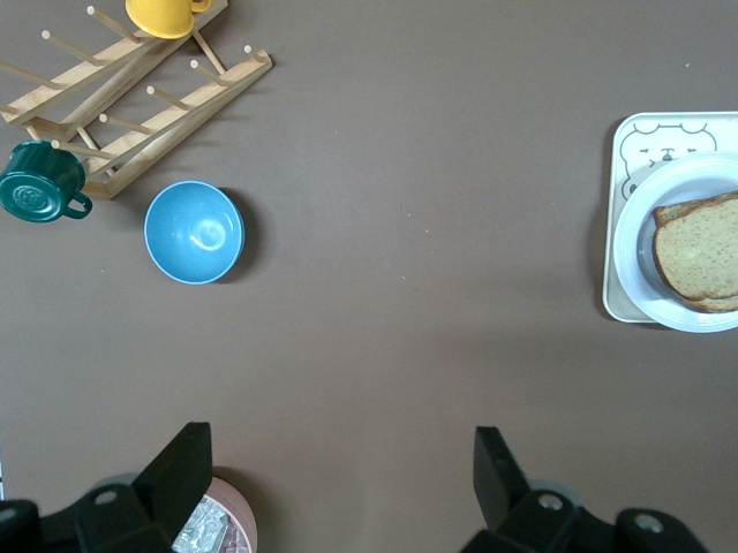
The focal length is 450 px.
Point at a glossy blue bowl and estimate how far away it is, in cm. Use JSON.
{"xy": [193, 225], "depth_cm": 61.8}
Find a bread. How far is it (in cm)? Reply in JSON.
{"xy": [695, 239], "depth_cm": 52.0}
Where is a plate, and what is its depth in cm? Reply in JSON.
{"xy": [700, 175], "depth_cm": 56.1}
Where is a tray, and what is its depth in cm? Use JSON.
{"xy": [649, 141], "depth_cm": 56.8}
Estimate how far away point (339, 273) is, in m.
0.626
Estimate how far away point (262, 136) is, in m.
0.615
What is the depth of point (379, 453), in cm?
64.9
